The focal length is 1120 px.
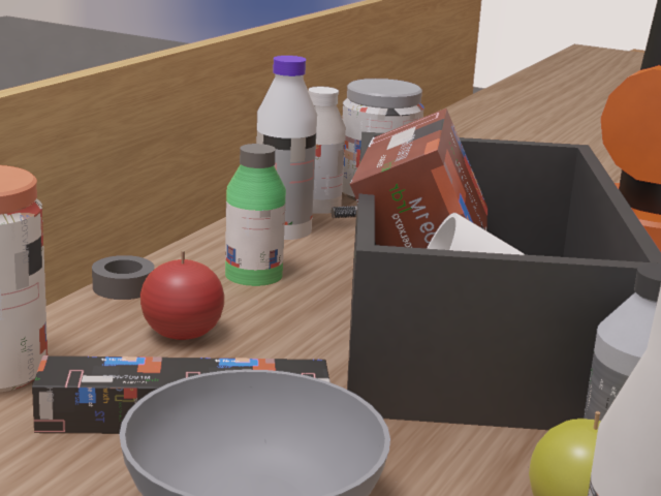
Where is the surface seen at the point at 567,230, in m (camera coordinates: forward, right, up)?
(1.008, 0.211, 0.015)

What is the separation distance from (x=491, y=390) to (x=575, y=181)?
0.30 m

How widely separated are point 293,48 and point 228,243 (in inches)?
27.37

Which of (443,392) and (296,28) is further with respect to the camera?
(296,28)

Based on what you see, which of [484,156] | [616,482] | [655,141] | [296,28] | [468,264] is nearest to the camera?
[616,482]

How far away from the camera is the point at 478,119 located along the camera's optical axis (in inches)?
61.81

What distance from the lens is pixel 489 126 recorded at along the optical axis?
1.53 meters

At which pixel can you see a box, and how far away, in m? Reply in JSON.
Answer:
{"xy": [418, 182], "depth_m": 0.821}

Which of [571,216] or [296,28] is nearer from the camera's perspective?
[571,216]

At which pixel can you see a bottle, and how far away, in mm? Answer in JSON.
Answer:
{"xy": [255, 219], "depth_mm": 943}

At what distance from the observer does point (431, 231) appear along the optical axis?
831 millimetres

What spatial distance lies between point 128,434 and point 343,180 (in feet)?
2.00

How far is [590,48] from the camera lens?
214.7 centimetres

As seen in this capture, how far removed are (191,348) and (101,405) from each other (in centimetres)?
14.0

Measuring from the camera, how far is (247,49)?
148.6 centimetres

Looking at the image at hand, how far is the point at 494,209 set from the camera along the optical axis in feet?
3.31

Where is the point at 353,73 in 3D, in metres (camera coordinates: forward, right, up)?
(1.794, 0.037, 0.278)

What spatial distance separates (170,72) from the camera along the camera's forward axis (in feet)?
4.39

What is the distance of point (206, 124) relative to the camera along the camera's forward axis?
4.701 ft
